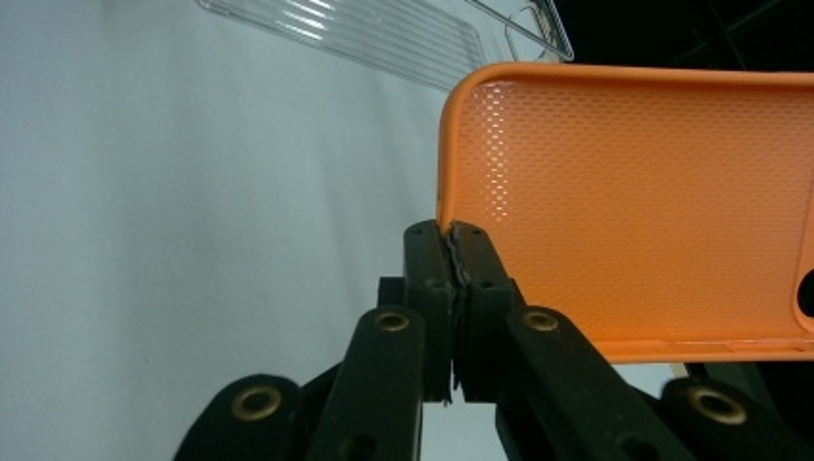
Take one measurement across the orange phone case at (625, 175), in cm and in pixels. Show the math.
Physical span ≈ 7.1 cm
Edge pixels: (625, 68), (625, 360)
Apparent span = 360 - 68 = 292 px
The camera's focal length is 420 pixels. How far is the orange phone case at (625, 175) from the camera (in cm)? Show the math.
Depth = focal length · physical span / apparent span = 420 · 7.1 / 292 = 10.2 cm
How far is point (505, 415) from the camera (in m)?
0.070
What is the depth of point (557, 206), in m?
0.099
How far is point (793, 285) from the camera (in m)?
0.108
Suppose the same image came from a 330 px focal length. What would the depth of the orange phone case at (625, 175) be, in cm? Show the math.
Depth = focal length · physical span / apparent span = 330 · 7.1 / 292 = 8.0 cm
